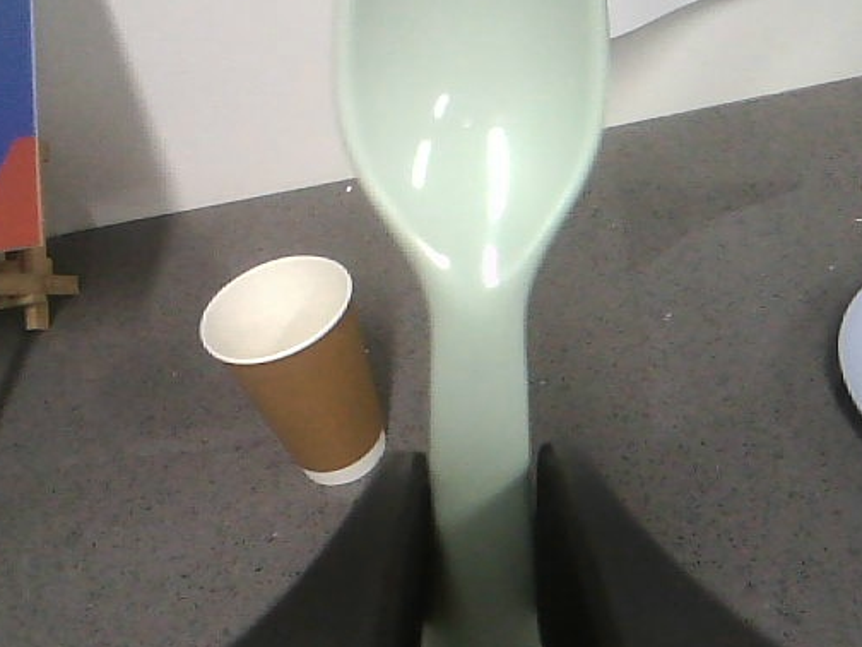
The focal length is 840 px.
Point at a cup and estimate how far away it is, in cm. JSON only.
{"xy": [281, 324], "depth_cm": 53.2}
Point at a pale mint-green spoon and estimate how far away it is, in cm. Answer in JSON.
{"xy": [471, 55], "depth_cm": 13.1}
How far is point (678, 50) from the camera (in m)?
0.769
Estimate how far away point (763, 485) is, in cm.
48.7
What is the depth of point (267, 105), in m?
0.785
